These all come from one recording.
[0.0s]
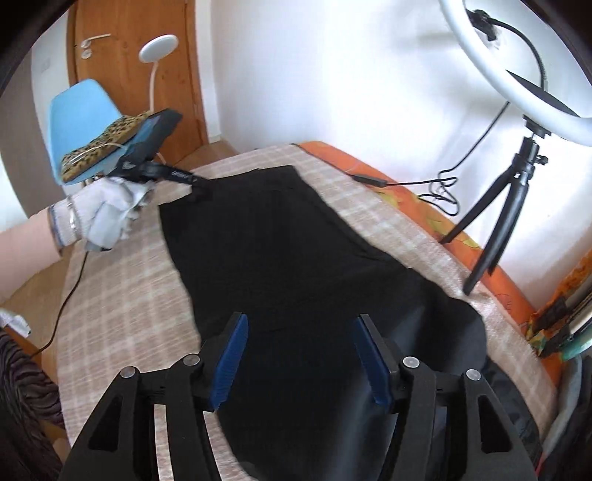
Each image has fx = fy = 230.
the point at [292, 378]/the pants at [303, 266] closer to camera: point at [292, 378]
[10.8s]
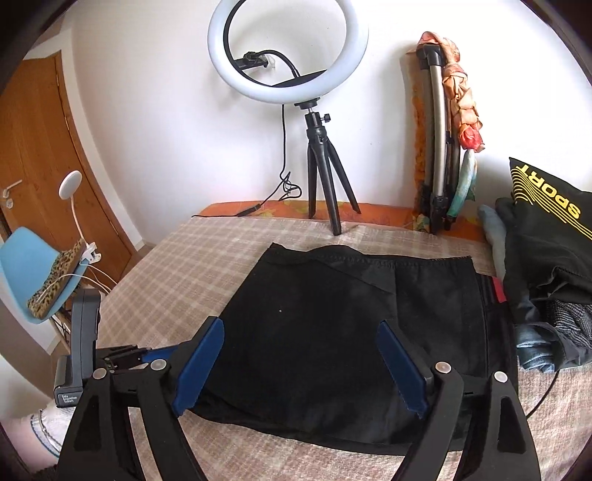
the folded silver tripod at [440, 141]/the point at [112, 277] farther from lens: point at [112, 277]
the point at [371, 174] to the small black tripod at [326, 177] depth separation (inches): 2.2
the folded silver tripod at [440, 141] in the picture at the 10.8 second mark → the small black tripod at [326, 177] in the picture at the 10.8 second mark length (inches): 7.4
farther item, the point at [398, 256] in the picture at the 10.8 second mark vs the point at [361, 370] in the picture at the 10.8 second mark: point at [398, 256] in the picture at the 10.8 second mark
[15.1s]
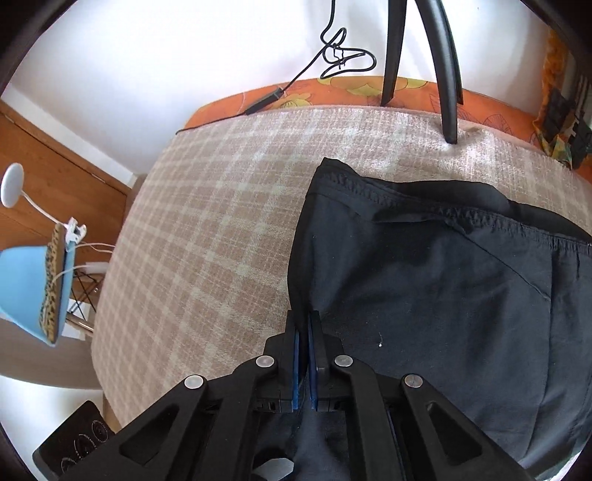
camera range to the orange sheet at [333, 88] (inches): 9.6
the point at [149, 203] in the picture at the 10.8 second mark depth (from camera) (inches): 39.9
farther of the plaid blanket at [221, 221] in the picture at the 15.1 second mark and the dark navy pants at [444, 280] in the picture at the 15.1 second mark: plaid blanket
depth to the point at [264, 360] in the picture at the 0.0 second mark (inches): 6.9
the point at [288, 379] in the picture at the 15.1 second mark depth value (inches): 2.8
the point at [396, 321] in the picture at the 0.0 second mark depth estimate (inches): 7.9
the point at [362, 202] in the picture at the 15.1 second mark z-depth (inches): 6.2
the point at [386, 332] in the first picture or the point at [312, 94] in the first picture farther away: point at [312, 94] in the first picture
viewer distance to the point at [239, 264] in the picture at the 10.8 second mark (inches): 15.1
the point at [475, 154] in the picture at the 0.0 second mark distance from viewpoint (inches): 9.5
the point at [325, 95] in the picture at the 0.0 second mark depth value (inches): 18.1
